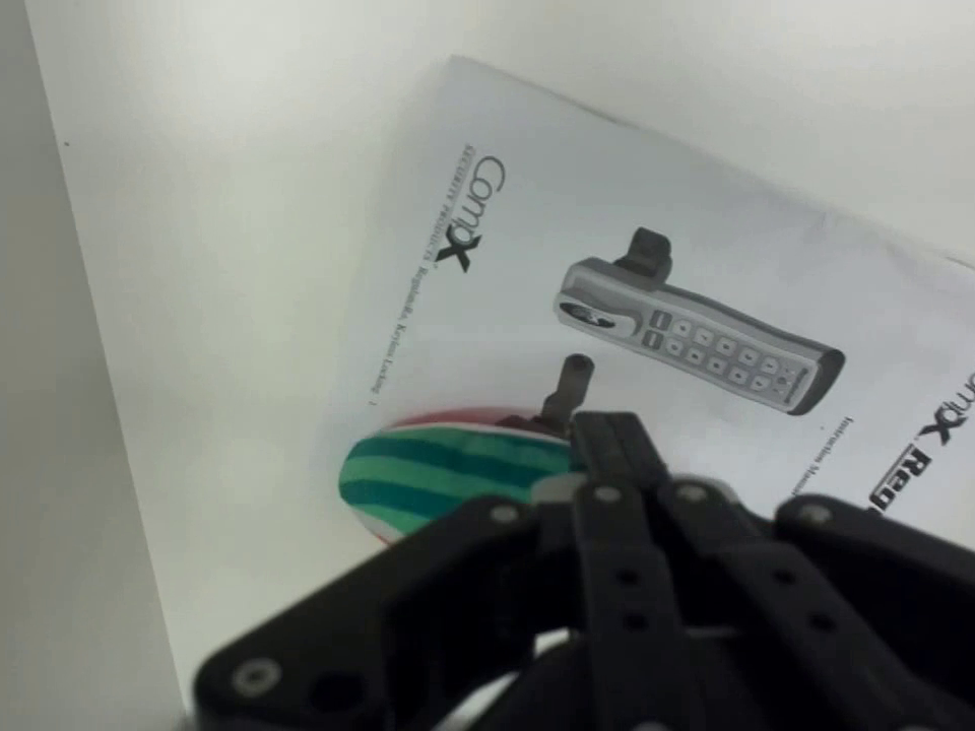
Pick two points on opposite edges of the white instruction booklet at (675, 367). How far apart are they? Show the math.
Physical span ≈ 22.3 cm
Edge pixels: (368, 244), (963, 482)
Apparent span = √((963 − 368)² + (482 − 244)²) = 641 px
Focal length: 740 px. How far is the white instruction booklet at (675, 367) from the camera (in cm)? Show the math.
Distance = focal length × physical span ÷ apparent span = 740 × 22.3 ÷ 641 = 25.7 cm
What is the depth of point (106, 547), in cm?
26.9
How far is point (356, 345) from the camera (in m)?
0.256
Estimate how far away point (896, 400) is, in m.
0.251
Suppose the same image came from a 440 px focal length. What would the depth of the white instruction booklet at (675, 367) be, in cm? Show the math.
Distance = focal length × physical span ÷ apparent span = 440 × 22.3 ÷ 641 = 15.3 cm
